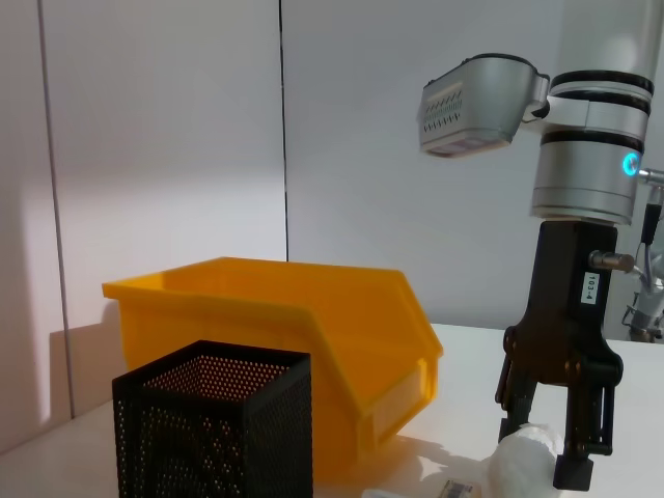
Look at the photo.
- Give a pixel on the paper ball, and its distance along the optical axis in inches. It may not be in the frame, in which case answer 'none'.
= (526, 464), 13.5 inches
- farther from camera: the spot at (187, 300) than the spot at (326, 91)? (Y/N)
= N
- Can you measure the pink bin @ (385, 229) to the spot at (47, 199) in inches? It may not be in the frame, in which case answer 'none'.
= none
